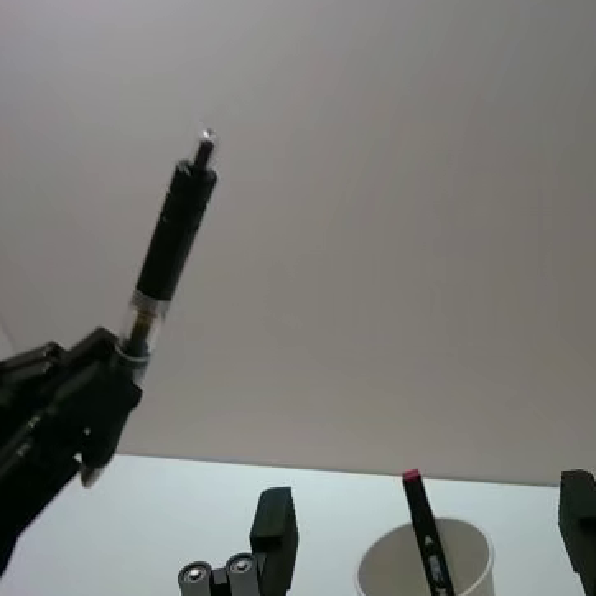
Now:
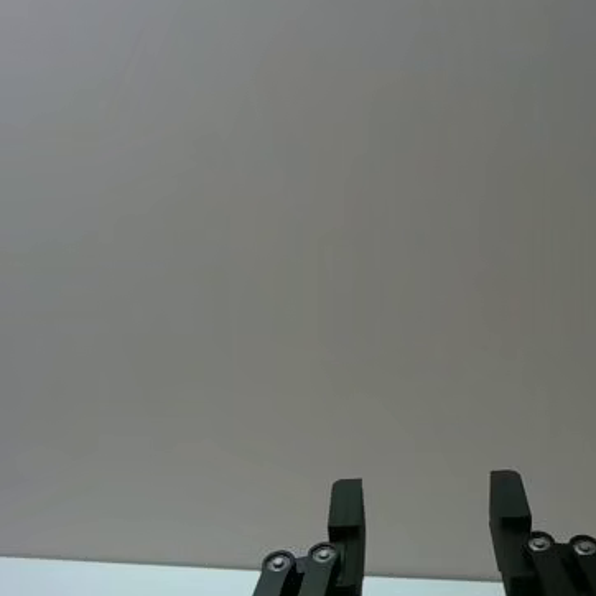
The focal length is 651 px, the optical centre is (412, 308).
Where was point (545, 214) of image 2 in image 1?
[531, 187]
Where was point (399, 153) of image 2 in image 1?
[427, 139]
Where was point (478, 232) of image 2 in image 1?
[483, 198]
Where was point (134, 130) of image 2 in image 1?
[234, 115]
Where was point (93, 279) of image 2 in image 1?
[204, 223]
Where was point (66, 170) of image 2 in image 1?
[184, 142]
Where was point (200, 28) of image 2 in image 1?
[283, 42]
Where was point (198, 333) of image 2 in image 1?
[281, 264]
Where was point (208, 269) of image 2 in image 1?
[289, 218]
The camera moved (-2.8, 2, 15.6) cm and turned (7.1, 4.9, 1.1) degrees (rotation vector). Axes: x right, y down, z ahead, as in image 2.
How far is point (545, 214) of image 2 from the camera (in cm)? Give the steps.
Match in image 1: (531, 187)
Lens distortion: small
Corrected for the turn = (531, 187) rotated by (-7.1, -4.9, -1.1) degrees = (471, 268)
Disparity in x = 471 - 545 = -74 px
Pixels from centre = 471 - 412 = 59 px
Depth = (focal length · move right - pixels from centre · move ahead) / disparity = (651 · (-2.8) - 59 · 15.6) / (-74) = (-1822.8 - 920.4) / (-74) = -2743.2 / (-74) = 37.1 cm
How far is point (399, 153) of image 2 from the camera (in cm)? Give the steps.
Match in image 1: (427, 139)
Lens distortion: small
Corrected for the turn = (427, 139) rotated by (-7.1, -4.9, -1.1) degrees = (369, 223)
Disparity in y = 223 - 153 = 70 px
Pixels from centre = 223 - 308 = -85 px
Depth = (focal length · move down - pixels from centre · move ahead) / disparity = (651 · 2 - (-85) · 15.6) / 70 = (1302 - (-1326)) / 70 = 2628 / 70 = 37.5 cm
